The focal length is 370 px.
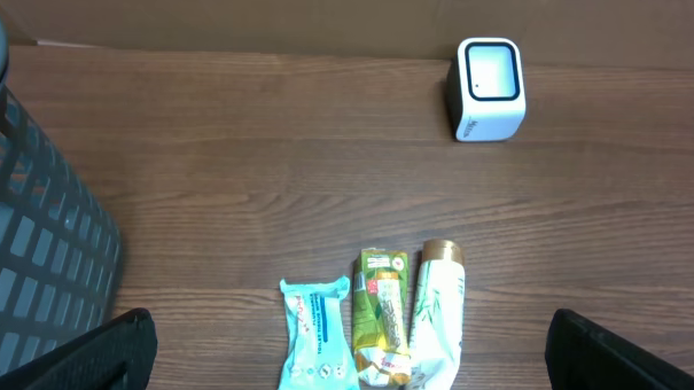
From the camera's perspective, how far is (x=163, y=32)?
57.3 centimetres

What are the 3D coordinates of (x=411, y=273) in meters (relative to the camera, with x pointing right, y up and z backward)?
(0.077, -0.094, -0.445)

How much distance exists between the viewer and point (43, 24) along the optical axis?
0.56 meters

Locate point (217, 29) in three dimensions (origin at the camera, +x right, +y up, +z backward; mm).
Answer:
(-199, 254, -569)

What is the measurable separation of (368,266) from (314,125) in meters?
0.23

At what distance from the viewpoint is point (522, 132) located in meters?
0.55

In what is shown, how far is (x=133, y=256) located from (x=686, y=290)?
67.4 centimetres

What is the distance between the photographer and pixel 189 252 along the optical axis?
0.44m

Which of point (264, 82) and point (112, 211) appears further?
point (264, 82)

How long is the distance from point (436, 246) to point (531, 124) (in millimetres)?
278

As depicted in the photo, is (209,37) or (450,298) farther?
(209,37)

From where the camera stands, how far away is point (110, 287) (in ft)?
1.23

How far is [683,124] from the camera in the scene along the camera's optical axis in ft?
1.91

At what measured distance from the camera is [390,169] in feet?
1.67

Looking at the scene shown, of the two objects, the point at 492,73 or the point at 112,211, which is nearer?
the point at 112,211

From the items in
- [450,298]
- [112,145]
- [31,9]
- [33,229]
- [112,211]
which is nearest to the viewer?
[33,229]

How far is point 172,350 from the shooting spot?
390 mm

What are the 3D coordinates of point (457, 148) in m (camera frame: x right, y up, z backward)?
(0.156, 0.066, -0.531)

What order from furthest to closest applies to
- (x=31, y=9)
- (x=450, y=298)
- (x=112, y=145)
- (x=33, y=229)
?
(x=31, y=9)
(x=112, y=145)
(x=450, y=298)
(x=33, y=229)

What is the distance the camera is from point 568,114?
1.885 ft

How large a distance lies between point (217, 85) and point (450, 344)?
0.47m

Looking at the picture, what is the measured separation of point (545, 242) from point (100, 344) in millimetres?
505

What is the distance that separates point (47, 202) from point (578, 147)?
63.1cm
